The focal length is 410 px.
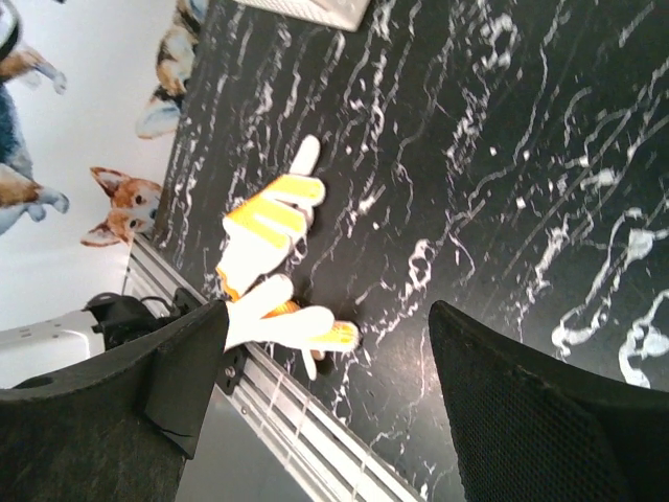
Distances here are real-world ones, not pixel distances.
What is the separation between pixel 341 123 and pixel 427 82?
10.5cm

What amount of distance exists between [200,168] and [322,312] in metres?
0.368

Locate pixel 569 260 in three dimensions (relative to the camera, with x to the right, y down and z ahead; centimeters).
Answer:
(16.3, 0.4, 28.4)

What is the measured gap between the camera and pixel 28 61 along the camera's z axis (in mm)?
588

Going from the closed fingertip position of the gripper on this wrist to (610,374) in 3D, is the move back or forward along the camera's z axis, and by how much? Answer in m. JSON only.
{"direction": "forward", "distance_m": 0.114}

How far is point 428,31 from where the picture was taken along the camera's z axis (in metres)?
0.374

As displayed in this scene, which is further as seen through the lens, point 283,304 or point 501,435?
point 283,304

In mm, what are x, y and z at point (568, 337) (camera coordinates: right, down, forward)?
(161, 56, 281)

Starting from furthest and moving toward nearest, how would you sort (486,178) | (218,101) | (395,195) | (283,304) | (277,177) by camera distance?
(218,101), (277,177), (283,304), (395,195), (486,178)

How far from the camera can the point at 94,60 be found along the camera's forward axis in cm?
64.2

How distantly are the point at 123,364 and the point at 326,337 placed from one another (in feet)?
1.076

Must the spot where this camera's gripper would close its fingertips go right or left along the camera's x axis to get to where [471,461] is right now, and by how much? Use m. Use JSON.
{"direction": "right", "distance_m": 0.038}

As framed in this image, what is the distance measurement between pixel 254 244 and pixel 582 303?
349 mm

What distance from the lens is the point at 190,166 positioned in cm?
66.0

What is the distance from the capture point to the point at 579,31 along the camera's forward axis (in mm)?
289

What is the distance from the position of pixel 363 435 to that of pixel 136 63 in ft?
2.229

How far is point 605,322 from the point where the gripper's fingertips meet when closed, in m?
0.217

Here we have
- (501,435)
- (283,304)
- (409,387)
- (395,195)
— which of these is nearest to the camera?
(501,435)

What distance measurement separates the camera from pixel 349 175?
1.405 ft

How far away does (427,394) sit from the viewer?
351 millimetres

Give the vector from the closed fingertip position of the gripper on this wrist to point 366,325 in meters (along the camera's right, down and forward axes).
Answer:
(0.033, 0.049, 0.251)

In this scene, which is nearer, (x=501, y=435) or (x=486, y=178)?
(x=501, y=435)

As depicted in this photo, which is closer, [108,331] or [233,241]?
[108,331]

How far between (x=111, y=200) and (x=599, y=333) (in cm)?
76.2

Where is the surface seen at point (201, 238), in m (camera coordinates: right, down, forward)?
(-0.204, -0.025, 0.622)

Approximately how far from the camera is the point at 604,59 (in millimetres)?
277

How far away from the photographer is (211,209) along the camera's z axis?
1.998ft
